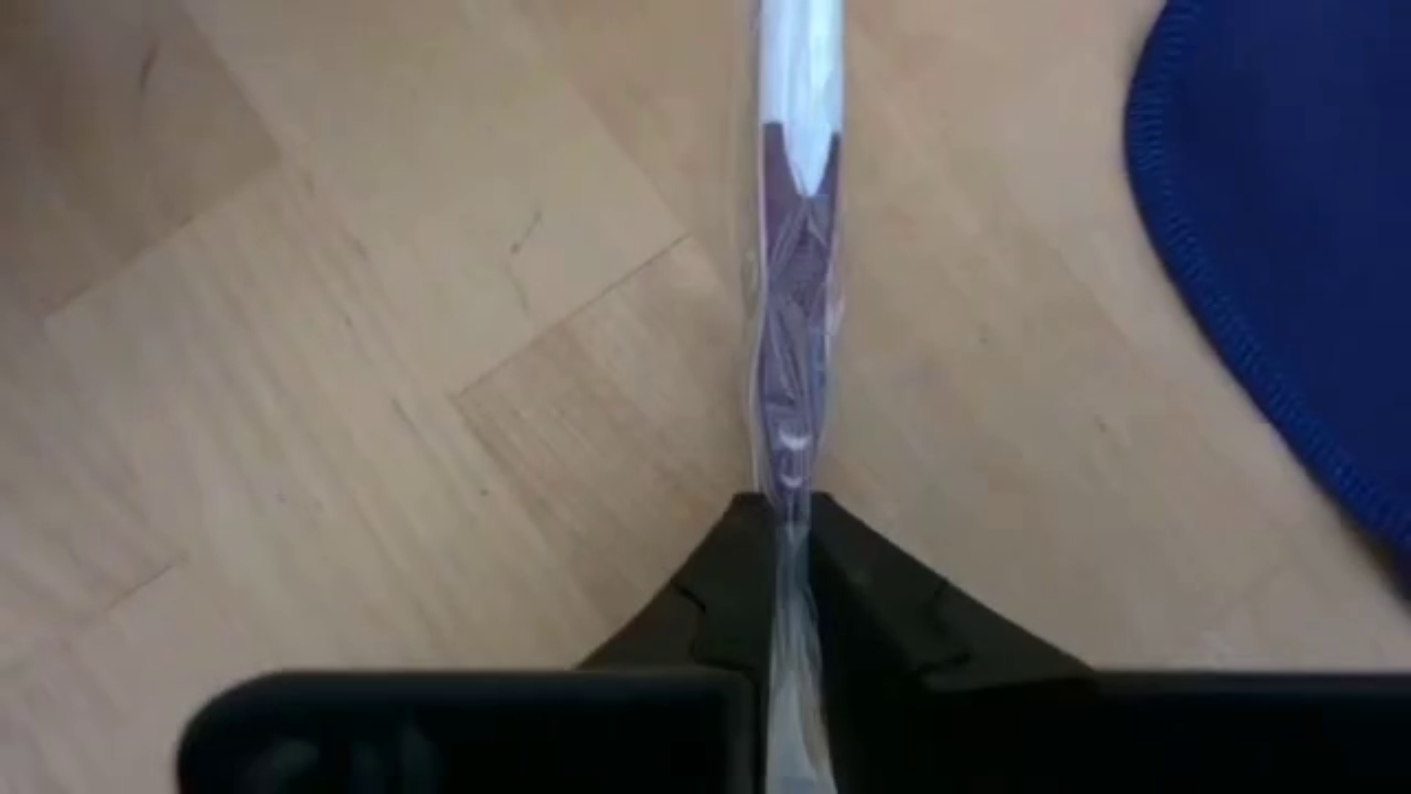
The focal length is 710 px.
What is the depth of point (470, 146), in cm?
11.8
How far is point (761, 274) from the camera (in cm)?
11.4
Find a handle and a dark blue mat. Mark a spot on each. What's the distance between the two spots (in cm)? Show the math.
Handle: pixel (788, 490), depth ≈ 10.6 cm
Dark blue mat: pixel (1301, 245), depth ≈ 11.5 cm
Gap in the image plane ≈ 9.3 cm
Depth gap = 11.5 - 10.6 = 0.9 cm
Total distance = sqrt(gap in the image plane^2 + depth gap^2) = sqrt(9.3^2 + 0.9^2) = 9.3 cm
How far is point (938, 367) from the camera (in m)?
0.11
